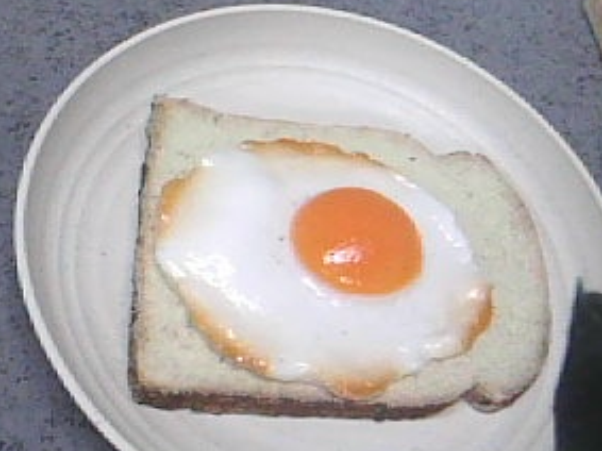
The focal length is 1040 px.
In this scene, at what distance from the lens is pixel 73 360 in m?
0.293

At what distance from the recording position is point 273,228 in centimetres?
32.3

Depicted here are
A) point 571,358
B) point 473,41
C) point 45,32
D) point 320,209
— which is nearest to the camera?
point 571,358

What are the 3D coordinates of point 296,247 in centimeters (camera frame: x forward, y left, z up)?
(32.1, 0.1, -0.7)

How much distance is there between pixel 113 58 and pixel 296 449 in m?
0.139

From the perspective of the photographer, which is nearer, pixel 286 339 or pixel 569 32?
pixel 286 339

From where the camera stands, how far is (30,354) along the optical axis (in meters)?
0.309

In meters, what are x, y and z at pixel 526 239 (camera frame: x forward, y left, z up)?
(0.352, -0.074, -0.004)

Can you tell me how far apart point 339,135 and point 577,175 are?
0.083 m

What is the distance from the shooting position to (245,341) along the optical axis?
302 mm

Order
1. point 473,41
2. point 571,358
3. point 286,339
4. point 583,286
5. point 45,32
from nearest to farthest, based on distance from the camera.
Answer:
1. point 571,358
2. point 286,339
3. point 583,286
4. point 45,32
5. point 473,41

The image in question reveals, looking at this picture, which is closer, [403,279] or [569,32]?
[403,279]

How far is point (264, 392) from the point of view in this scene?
0.302 m

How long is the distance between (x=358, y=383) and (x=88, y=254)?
0.302ft

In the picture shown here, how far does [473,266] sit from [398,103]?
0.258 feet

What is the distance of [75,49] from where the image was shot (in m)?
0.378

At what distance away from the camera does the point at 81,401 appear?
0.280 meters

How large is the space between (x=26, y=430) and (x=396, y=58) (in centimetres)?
18.6

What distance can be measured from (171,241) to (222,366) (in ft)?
0.132

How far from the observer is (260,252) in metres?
0.317

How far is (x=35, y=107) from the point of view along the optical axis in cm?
35.9

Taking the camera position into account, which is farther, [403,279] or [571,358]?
[403,279]

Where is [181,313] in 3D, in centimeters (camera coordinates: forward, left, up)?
(30.7, 3.5, -2.6)
